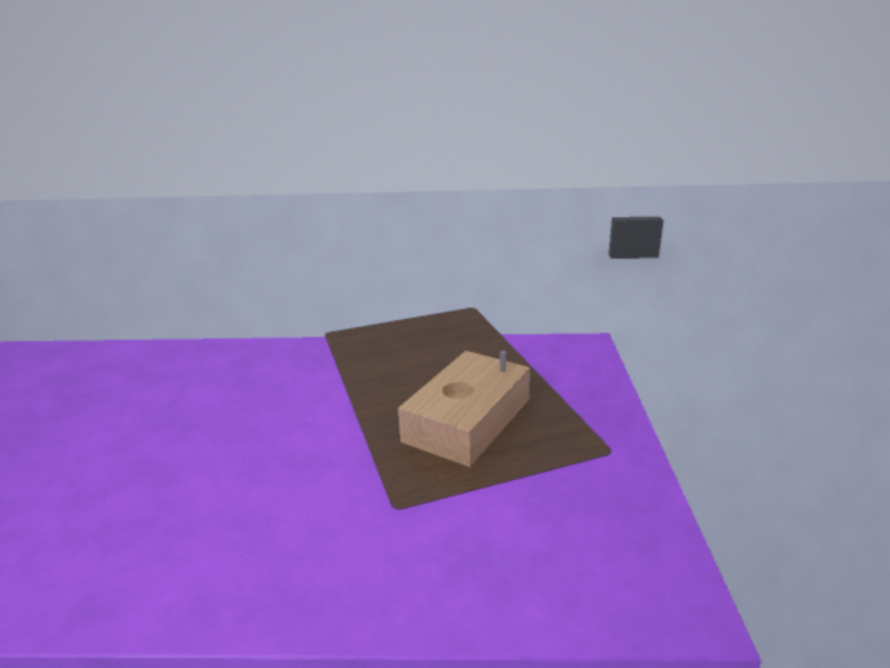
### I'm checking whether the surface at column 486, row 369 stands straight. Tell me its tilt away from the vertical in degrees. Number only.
90

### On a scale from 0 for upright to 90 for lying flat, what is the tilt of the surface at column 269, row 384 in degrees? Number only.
90

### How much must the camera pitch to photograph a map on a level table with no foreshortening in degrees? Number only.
63

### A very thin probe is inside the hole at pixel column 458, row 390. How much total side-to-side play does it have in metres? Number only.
0.04

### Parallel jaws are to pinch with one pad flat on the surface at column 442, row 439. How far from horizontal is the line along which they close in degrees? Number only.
0

